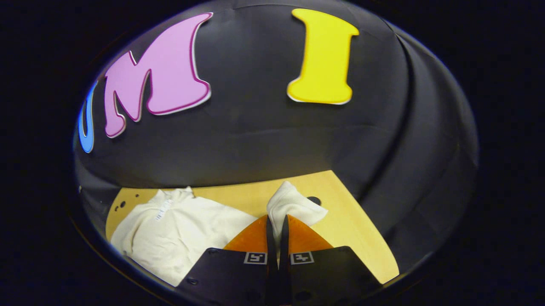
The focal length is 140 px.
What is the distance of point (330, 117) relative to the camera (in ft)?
0.970

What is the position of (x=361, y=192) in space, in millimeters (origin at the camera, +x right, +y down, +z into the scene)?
(393, 184, 498)

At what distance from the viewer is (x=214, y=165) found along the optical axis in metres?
0.351

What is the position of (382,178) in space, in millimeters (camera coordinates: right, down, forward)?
(426, 98, 399)

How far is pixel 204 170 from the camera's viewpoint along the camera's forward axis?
1.187 feet

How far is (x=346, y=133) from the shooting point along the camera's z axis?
1.100 ft

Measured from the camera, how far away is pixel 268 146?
331 millimetres

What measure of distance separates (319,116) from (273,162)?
0.603ft

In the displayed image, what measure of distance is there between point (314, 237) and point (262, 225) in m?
0.050

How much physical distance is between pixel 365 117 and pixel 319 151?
0.593 ft

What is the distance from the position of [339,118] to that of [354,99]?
0.231ft

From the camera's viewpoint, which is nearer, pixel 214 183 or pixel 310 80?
pixel 310 80

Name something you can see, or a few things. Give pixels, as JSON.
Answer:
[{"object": "sleeve cuff", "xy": [294, 204]}]

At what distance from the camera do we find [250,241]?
0.083 metres

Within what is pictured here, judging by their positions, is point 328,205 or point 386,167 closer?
point 328,205

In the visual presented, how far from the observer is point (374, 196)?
434 millimetres

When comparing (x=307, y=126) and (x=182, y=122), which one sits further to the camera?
(x=307, y=126)

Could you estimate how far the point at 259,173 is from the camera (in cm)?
40.3
